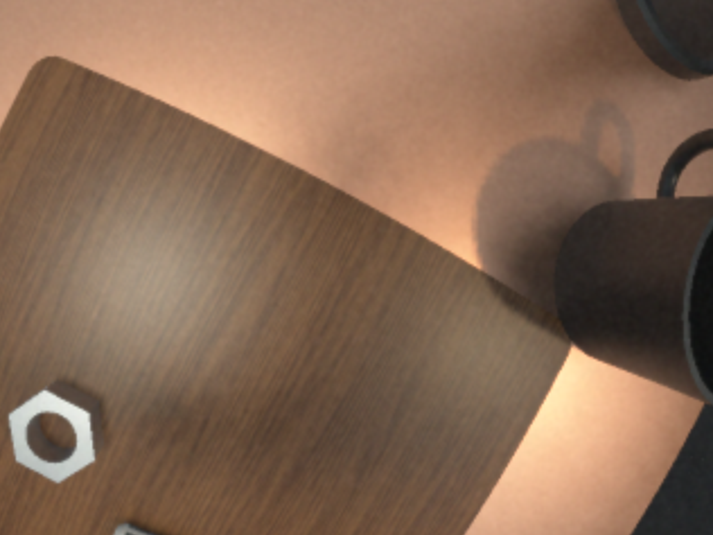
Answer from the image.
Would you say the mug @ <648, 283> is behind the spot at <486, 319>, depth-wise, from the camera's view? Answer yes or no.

no

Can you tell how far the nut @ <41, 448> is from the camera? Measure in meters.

approximately 0.231 m

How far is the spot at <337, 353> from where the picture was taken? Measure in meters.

approximately 0.268 m

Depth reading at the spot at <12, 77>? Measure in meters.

approximately 0.231 m

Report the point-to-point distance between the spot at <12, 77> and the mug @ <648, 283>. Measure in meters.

approximately 0.289 m

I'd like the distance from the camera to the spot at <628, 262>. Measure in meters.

approximately 0.229 m

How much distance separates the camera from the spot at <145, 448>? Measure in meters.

approximately 0.252 m

